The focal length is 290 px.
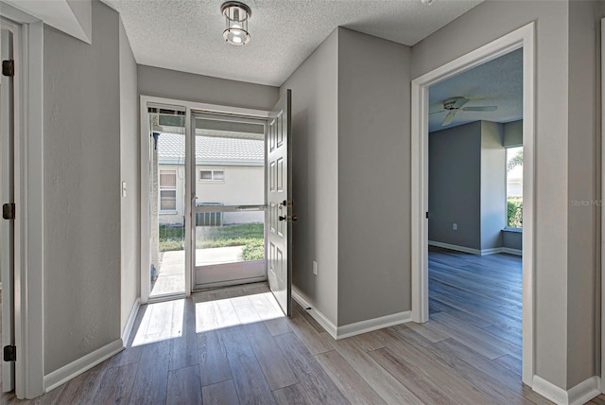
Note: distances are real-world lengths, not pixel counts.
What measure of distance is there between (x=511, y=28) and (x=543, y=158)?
840 millimetres

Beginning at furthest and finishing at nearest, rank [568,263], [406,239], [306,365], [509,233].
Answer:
[509,233] → [406,239] → [306,365] → [568,263]

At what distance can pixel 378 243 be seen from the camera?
2.45 m

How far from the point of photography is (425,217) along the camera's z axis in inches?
98.7

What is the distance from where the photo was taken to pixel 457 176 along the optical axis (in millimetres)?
5969

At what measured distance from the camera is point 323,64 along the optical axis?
2.48 m

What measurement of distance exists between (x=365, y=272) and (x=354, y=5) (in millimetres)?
1993

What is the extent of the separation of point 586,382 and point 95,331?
2995 mm

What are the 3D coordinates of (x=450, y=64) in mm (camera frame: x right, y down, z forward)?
(1122, -1043, 2191)

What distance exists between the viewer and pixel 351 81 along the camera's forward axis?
231 cm

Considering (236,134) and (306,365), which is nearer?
(306,365)

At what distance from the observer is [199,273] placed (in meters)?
3.43

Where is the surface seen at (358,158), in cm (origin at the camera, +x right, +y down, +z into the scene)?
(46, -36, 235)

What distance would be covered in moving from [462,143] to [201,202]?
5167 mm

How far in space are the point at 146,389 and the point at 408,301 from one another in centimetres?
208

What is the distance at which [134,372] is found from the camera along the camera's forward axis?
1.85m

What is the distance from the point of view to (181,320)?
260 cm

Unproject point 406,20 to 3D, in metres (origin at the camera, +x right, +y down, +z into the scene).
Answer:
(0.78, -1.37, 2.18)

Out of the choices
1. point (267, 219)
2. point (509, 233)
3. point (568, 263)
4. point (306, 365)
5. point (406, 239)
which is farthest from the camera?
point (509, 233)

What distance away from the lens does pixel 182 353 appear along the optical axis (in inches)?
81.1

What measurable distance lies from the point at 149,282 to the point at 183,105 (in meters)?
1.90

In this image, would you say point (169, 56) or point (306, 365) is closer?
point (306, 365)

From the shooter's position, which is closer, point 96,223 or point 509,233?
point 96,223
